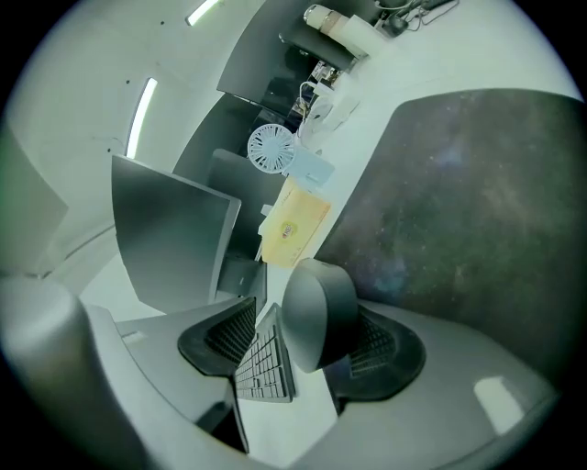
How far off is the spot at (371,182) from the spot at (378,246)?
a) 6.5 cm
b) 1.5 cm
c) 3.1 cm
d) 13.5 cm
=> a) 6.5 cm
i need the depth for the spot at (273,224)
a) 19.1 cm
b) 13.6 cm
=> a) 19.1 cm
what is distance of the spot at (378,246) to the camera
a) 17.0 cm
b) 30.5 cm
c) 9.5 cm
=> c) 9.5 cm
For the spot at (252,295) and the spot at (265,158), which is farther from the camera?
a) the spot at (252,295)
b) the spot at (265,158)
=> a) the spot at (252,295)
